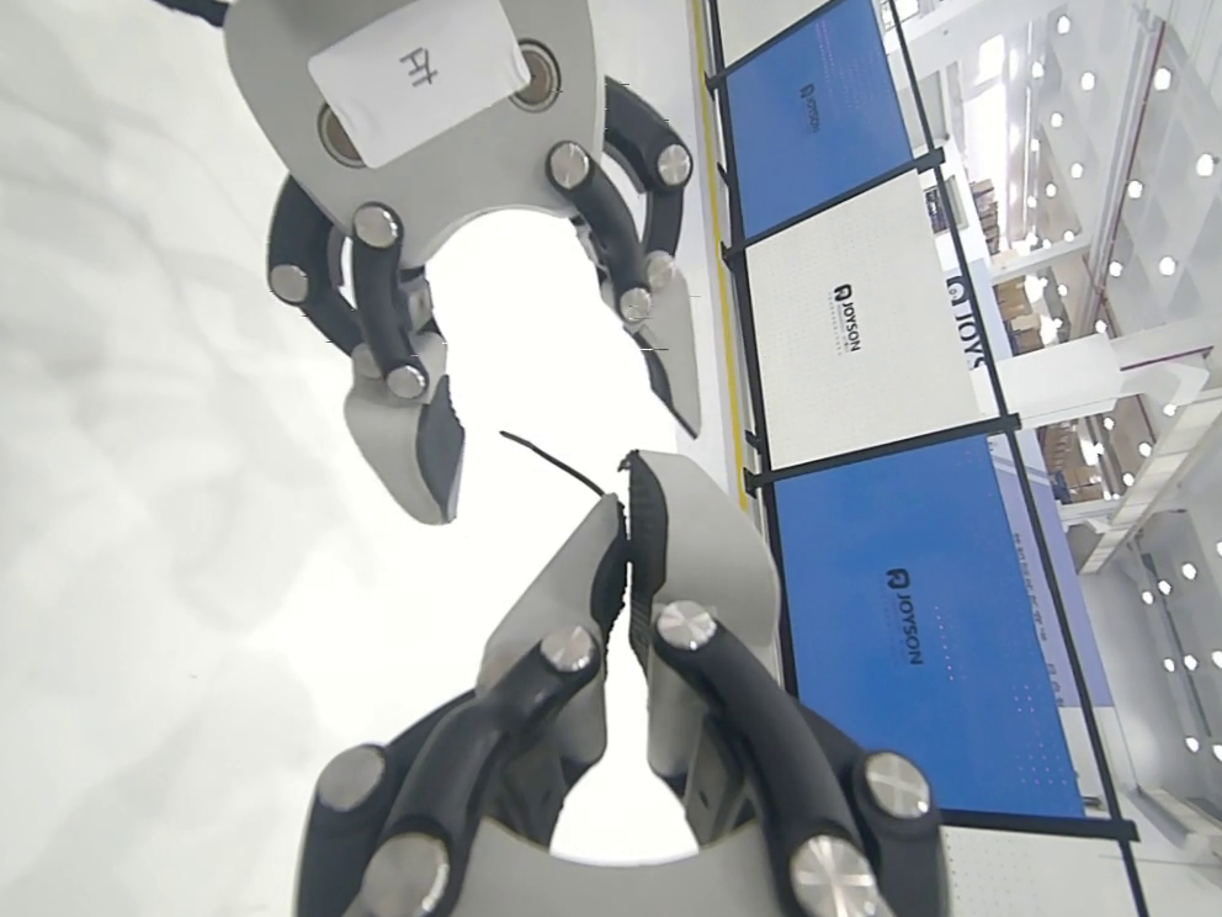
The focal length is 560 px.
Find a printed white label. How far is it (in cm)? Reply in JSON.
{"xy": [440, 58], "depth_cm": 10.8}
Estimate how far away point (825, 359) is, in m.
2.56
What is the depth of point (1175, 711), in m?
5.68
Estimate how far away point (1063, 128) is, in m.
5.32
